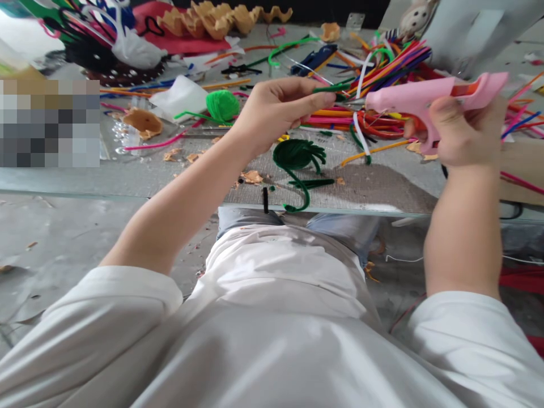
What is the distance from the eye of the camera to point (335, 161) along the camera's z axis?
0.299 metres

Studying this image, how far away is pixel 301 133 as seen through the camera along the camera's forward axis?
13.02 inches

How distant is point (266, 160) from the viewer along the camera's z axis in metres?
0.307

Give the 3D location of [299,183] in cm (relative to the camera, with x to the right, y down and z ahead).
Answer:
(4.0, -3.9, 26.0)

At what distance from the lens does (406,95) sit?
6.28 inches

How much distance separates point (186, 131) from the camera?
1.099 feet

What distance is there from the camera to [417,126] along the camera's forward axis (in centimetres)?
19.2

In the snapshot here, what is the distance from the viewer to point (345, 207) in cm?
25.6

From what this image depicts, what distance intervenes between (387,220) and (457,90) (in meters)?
1.230

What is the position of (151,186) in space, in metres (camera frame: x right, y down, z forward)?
(-0.182, -0.035, 0.292)

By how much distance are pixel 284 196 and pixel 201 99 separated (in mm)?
301

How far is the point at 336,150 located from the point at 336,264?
0.968 ft

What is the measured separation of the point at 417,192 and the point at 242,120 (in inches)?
11.29

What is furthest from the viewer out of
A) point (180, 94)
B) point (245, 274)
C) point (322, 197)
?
point (180, 94)

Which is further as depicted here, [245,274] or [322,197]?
[245,274]

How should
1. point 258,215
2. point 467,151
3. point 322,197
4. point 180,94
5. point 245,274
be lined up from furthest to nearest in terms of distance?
1. point 258,215
2. point 180,94
3. point 245,274
4. point 322,197
5. point 467,151

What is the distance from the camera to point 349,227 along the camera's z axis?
1.596 ft

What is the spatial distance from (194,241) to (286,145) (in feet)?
3.648

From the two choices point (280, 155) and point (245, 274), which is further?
point (245, 274)

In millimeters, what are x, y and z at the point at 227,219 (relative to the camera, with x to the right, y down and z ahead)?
(-129, 60, 538)

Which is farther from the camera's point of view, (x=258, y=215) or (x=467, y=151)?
(x=258, y=215)

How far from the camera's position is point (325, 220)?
53.7 centimetres

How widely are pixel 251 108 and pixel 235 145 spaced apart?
0.056 m
